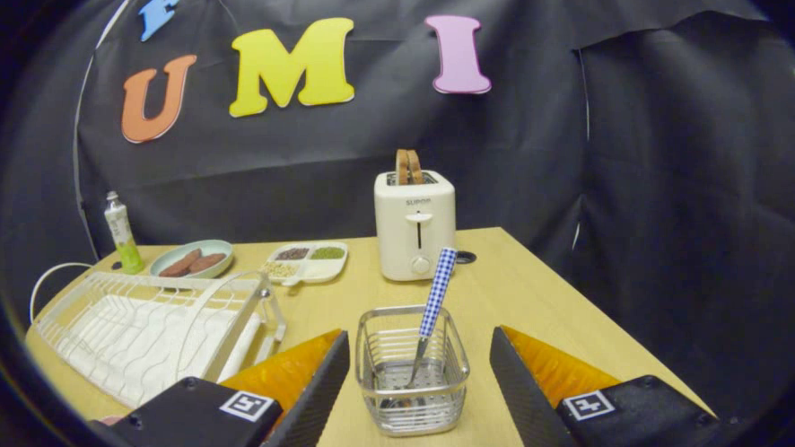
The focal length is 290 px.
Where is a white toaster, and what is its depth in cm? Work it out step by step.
Pixel: (412, 205)
Opposite edges: (376, 227), (455, 223)
Apparent size = √((455 − 376)² + (227 − 223)²) = 79 px
Physical size ≈ 11.9 cm
Depth = focal length × physical size ÷ apparent size = 290 × 11.9 ÷ 79 = 43.7 cm
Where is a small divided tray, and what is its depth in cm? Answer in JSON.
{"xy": [292, 266], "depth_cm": 49.8}
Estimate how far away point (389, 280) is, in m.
0.479
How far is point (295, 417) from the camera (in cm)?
6.6
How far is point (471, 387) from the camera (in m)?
0.242
